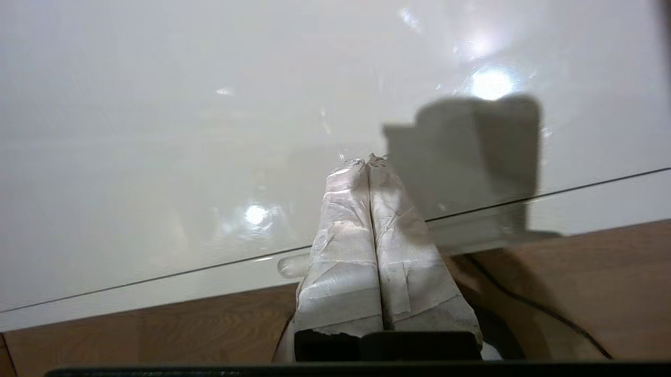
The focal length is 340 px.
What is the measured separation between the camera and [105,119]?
0.705ft

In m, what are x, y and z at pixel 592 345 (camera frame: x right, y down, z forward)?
(0.523, 0.321, 0.698)

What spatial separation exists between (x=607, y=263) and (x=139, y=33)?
2.752 feet

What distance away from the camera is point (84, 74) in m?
0.21

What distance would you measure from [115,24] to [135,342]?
1347mm

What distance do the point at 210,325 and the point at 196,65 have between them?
1.06 meters

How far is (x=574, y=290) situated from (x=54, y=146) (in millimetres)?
856

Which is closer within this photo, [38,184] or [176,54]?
[176,54]

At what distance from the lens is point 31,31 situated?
228 mm

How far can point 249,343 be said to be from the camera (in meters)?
1.03

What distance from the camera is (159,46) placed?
0.637 ft

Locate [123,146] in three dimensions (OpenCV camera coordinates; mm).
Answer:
(-137, -28, 216)

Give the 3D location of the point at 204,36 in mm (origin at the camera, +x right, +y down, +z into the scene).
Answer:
(-75, -86, 189)

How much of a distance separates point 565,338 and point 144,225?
0.83 metres

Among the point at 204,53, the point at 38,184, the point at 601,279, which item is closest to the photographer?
the point at 204,53

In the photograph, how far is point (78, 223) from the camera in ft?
0.79

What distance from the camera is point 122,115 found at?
0.21 meters

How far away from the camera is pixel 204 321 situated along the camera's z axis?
1082mm

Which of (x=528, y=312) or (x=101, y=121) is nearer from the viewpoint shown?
(x=101, y=121)

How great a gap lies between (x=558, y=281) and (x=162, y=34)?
31.83 inches

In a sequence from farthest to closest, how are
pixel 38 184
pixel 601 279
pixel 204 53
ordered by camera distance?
pixel 601 279
pixel 38 184
pixel 204 53

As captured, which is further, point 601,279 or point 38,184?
point 601,279

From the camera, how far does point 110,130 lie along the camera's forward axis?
21.5 cm
